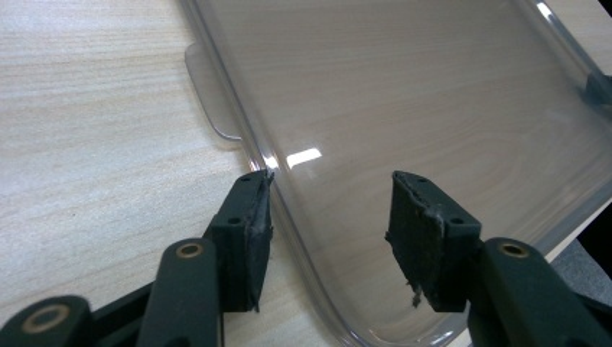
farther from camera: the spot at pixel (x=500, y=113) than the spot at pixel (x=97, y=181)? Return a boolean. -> true
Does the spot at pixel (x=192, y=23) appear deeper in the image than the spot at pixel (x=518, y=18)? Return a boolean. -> false
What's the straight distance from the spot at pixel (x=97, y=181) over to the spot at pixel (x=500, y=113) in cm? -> 22.4
